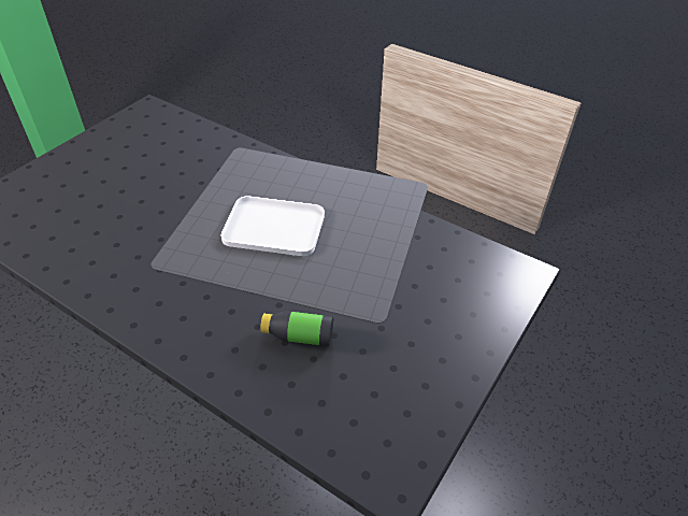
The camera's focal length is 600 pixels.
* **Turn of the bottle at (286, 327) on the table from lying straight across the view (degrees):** 8
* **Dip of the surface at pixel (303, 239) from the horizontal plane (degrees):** 0
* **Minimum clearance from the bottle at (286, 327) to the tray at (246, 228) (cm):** 15.3
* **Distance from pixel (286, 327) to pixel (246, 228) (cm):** 27.8
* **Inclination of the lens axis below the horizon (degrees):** 45
